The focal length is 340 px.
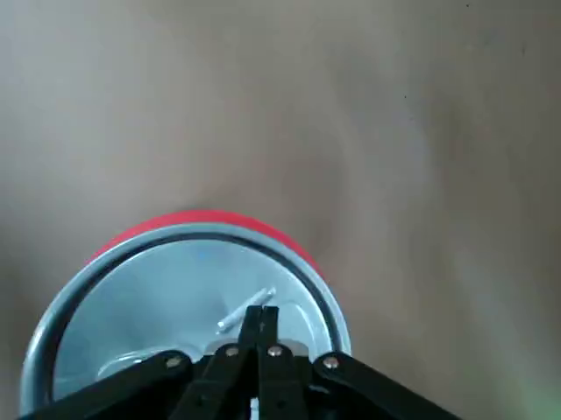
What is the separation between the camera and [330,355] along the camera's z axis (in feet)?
0.352

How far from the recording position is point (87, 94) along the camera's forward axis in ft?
1.185

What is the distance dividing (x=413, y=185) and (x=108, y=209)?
0.361 m

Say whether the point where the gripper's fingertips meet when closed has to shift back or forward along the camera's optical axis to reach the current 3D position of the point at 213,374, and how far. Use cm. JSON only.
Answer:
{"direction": "back", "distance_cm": 6.0}

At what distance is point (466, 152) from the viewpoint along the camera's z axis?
1.459 feet

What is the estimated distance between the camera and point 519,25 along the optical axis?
461 mm

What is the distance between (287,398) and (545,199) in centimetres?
53.5

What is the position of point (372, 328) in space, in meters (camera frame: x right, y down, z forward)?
(0.111, 0.140, 0.418)

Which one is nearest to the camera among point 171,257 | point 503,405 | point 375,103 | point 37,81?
point 171,257

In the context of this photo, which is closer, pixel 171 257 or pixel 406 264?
pixel 171 257

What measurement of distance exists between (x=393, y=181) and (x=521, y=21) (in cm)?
29.5

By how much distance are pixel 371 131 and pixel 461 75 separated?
0.497 feet

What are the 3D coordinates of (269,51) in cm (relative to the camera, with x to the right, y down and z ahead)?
(-1.5, -19.3, 39.8)

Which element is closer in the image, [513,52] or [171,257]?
[171,257]

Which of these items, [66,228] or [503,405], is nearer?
[66,228]

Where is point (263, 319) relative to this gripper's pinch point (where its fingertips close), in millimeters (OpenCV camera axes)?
(1, -8, -18)

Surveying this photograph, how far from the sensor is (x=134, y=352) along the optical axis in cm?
16.3

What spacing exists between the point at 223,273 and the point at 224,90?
281mm

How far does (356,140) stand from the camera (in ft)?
1.367

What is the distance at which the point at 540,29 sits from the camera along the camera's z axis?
0.467 metres

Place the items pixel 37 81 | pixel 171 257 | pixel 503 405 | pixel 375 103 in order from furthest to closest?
pixel 503 405 → pixel 375 103 → pixel 37 81 → pixel 171 257

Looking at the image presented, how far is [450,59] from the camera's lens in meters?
0.442

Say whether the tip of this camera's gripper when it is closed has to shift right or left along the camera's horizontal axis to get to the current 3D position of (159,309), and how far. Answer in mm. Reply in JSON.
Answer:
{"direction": "left", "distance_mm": 51}

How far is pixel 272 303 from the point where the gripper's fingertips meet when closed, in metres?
0.018

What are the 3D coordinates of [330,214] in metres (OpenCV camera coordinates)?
(0.058, 0.000, 0.410)

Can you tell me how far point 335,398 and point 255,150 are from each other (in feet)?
1.066

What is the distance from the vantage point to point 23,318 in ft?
1.143
